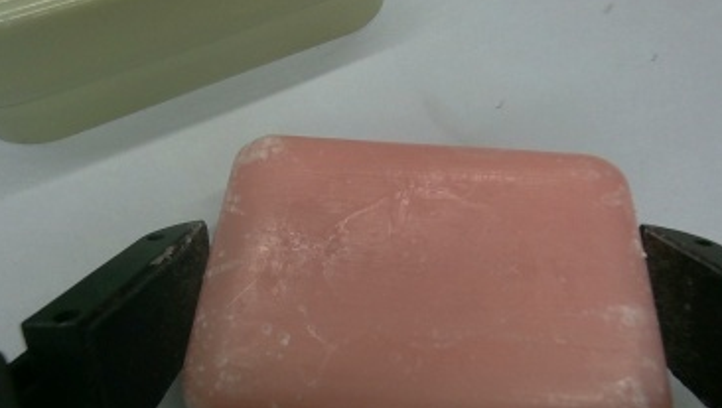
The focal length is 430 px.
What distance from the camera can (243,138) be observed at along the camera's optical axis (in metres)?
0.117

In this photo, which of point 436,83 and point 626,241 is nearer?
point 626,241

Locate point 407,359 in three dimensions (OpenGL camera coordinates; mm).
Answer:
(7, -24, -65)

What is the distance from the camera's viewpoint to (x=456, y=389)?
6.3 centimetres

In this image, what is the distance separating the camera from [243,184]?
0.251ft

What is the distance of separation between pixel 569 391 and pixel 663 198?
0.239 ft

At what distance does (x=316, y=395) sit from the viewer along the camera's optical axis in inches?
2.51

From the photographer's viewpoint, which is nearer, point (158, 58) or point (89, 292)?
point (89, 292)

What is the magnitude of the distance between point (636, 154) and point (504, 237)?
0.065 meters

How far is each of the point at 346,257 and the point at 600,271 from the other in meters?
0.040

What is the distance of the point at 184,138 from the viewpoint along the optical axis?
0.118 metres

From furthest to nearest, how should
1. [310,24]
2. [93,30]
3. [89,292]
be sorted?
[310,24]
[93,30]
[89,292]

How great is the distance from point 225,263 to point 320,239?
0.63 inches

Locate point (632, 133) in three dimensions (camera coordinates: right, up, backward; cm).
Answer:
(7.5, 2.0, -11.5)

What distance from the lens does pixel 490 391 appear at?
6.3 cm

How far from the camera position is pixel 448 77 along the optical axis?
0.409ft

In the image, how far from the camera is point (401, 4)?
0.453 feet

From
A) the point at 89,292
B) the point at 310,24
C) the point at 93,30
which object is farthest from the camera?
the point at 310,24

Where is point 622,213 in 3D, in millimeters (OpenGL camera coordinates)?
(43, -2, -68)

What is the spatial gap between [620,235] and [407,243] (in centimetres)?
3.5

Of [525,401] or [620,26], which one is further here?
[620,26]

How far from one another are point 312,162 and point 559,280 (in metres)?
0.047

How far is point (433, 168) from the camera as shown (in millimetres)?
80
